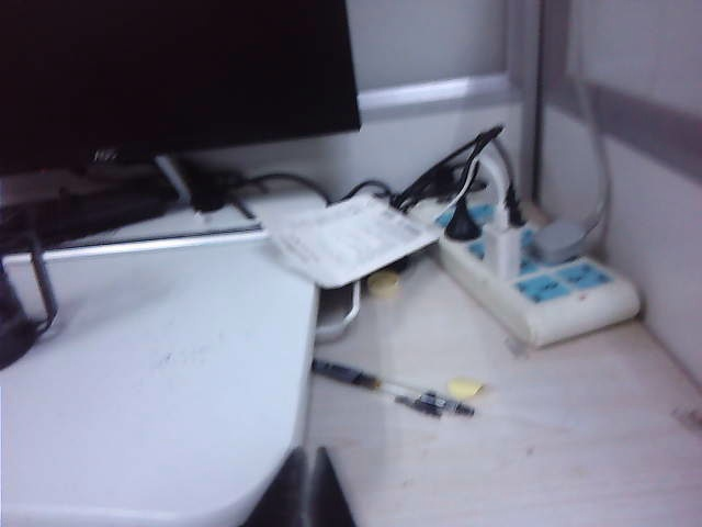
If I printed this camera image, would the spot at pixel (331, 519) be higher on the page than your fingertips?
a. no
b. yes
a.
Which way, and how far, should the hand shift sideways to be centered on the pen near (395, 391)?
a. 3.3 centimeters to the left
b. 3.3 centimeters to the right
b.
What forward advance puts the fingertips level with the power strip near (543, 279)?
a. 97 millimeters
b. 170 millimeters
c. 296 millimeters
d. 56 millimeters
c.
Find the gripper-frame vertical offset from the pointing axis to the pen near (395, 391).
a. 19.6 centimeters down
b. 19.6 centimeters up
a.
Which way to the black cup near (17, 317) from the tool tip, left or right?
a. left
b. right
a.
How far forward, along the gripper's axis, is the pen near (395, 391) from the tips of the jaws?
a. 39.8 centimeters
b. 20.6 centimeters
b.
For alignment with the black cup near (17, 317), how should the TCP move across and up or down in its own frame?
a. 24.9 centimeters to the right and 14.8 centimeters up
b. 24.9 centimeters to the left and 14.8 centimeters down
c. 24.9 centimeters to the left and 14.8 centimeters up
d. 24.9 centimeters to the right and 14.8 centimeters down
b.
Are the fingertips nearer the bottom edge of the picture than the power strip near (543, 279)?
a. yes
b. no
a.
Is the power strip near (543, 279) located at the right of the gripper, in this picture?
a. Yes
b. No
a.
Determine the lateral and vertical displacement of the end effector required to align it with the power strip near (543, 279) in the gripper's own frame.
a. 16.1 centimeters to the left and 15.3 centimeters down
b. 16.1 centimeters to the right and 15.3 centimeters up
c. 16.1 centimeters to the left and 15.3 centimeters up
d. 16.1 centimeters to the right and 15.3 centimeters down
d.
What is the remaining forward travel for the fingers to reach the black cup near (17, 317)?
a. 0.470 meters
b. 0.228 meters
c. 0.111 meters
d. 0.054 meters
b.
